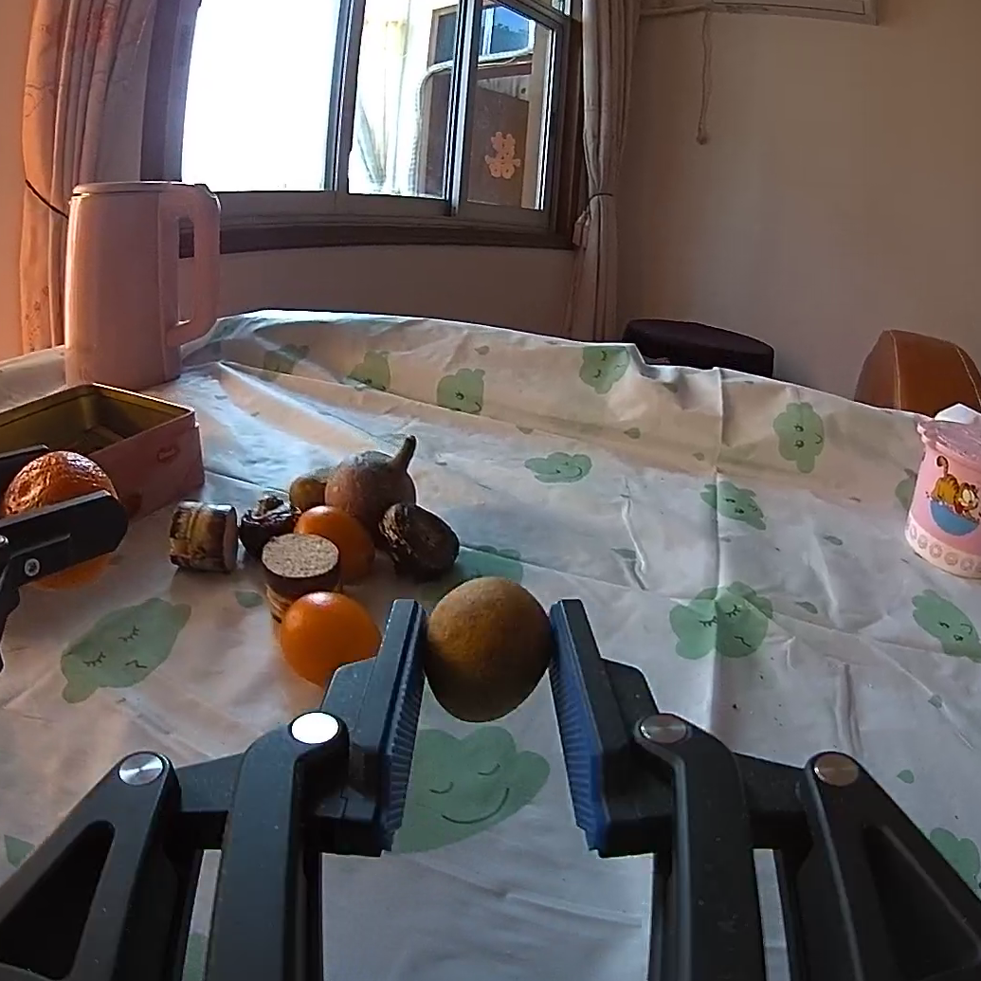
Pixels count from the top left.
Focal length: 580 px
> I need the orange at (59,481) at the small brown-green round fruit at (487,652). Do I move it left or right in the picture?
right
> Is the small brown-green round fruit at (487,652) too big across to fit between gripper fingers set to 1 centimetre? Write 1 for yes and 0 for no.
1
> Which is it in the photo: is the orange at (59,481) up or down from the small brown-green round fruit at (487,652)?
up
